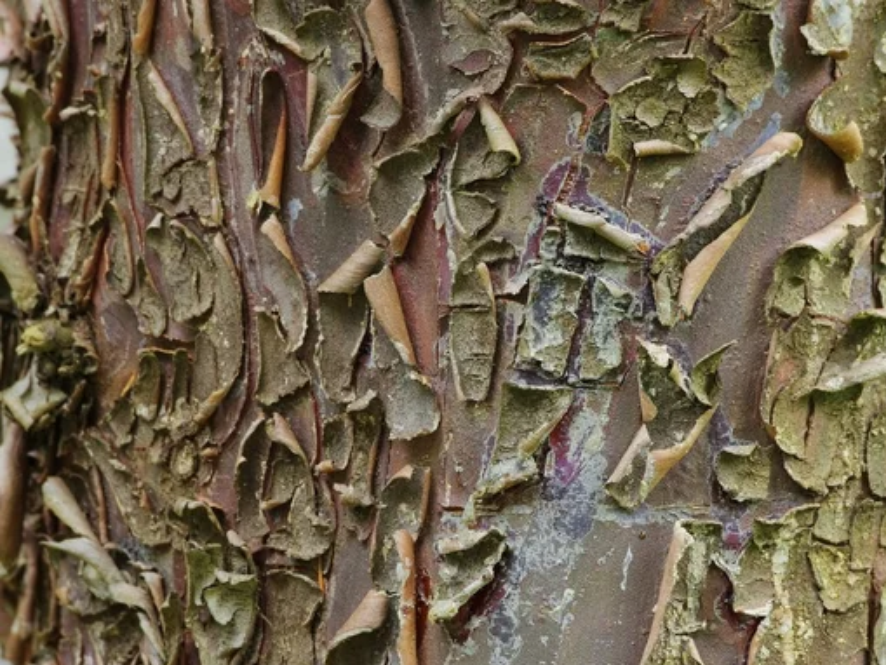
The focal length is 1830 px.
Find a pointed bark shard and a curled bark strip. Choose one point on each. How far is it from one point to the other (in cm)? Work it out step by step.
Pointed bark shard: at (716, 220), depth ~ 49.1 cm
Curled bark strip: at (275, 162), depth ~ 52.4 cm
Difference across the image ~ 12.4 cm
Depth difference = 52.4 - 49.1 = 3.3 cm
Distance = sqrt(difference across the image**2 + depth difference**2) = sqrt(12.4**2 + 3.3**2) = 12.8 cm
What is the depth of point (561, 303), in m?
0.490
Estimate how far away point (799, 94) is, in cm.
50.3
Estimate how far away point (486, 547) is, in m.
0.491
